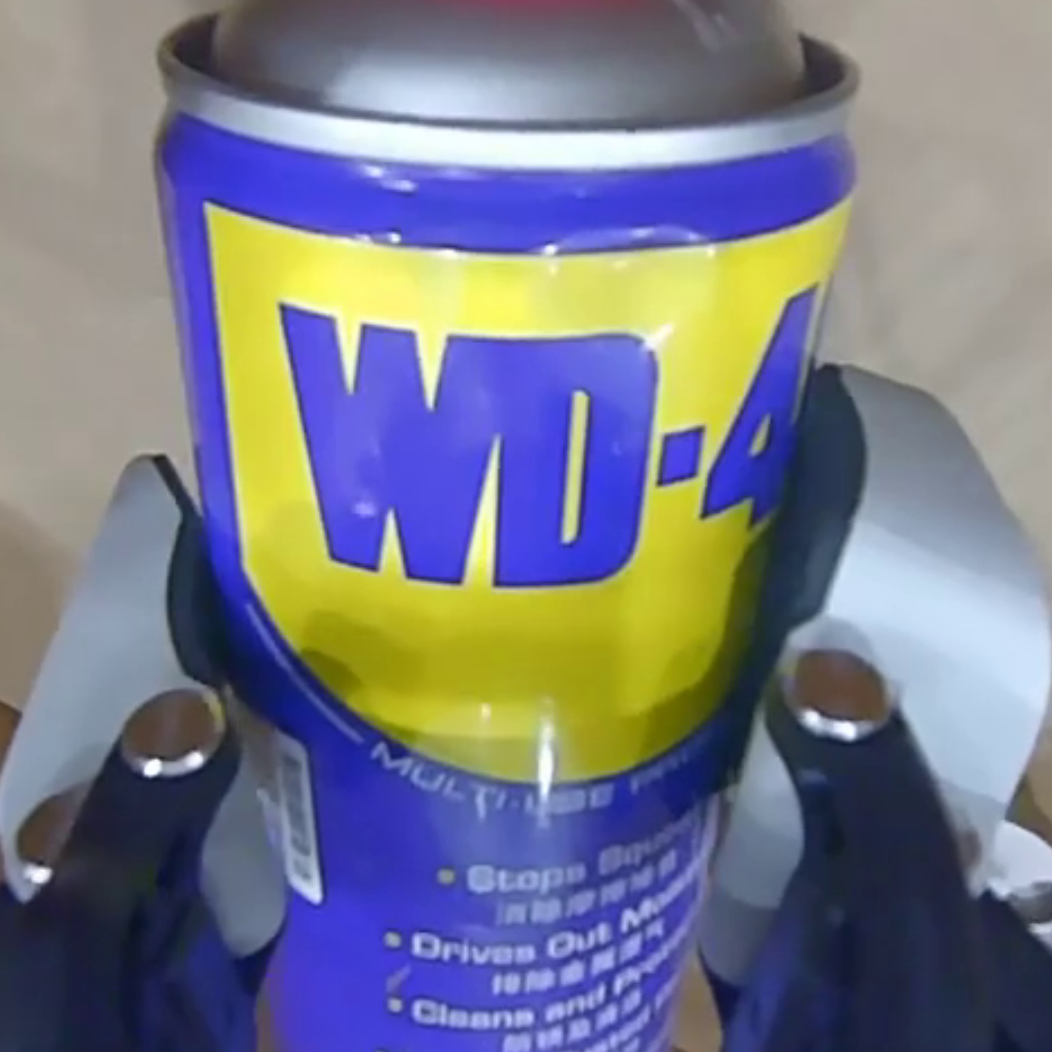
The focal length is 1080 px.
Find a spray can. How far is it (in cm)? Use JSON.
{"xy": [507, 170], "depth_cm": 7.4}
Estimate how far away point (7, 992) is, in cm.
7.1
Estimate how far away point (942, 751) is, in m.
0.088
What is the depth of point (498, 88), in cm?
7.4
